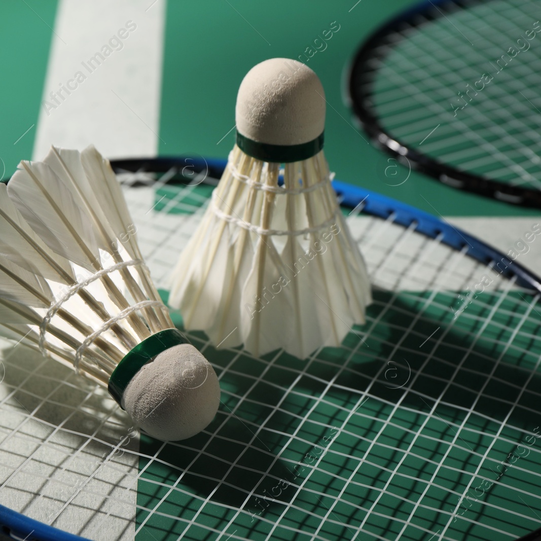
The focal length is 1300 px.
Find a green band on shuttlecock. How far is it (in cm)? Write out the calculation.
Position in the image: (279, 149)
Edge pixels: (239, 147), (322, 149)
Span in the image = √((322 − 239)² + (149 − 147)²) = 83 px
True span ≈ 2.4 cm
Distance from the camera = focal length × true span / span in the image = 1300 × 2.4 / 83 = 37.6 cm
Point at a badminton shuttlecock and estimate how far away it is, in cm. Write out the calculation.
Position in the image: (274, 228)
Edge pixels: (263, 353), (283, 58)
Span in the image = √((283 − 263)² + (353 − 58)²) = 296 px
True span ≈ 8.9 cm
Distance from the camera = focal length × true span / span in the image = 1300 × 8.9 / 296 = 39.1 cm
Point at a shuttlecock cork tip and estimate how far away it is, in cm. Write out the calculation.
Position in the image: (173, 394)
Edge pixels: (137, 426), (209, 362)
Span in the image = √((209 − 137)² + (426 − 362)²) = 96 px
True span ≈ 2.7 cm
Distance from the camera = focal length × true span / span in the image = 1300 × 2.7 / 96 = 36.6 cm
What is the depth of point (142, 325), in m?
0.375
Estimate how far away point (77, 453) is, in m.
0.378
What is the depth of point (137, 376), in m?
0.362
